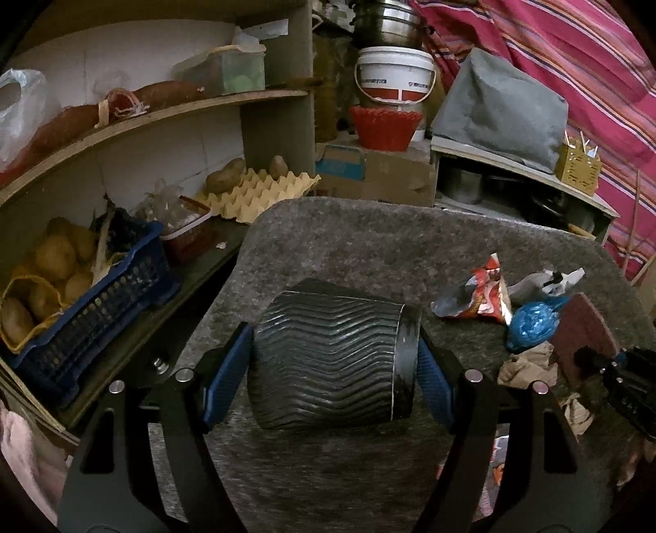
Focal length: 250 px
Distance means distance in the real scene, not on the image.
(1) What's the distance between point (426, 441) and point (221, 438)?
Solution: 14.9 centimetres
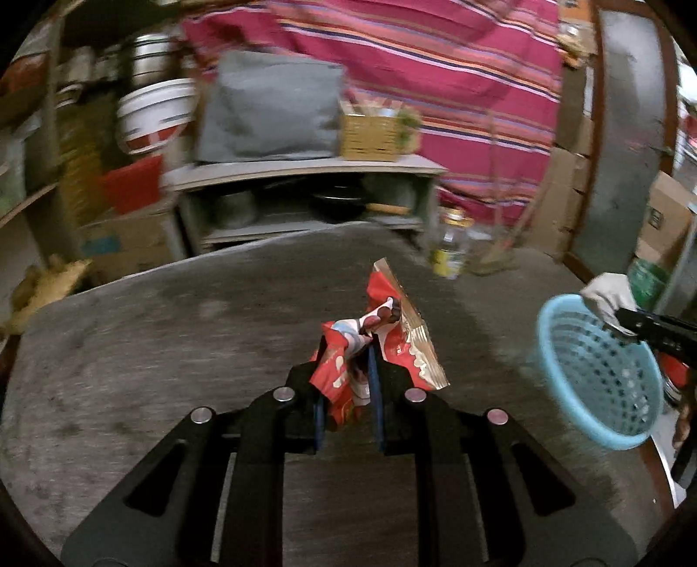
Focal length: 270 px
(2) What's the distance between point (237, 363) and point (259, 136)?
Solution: 67.9 centimetres
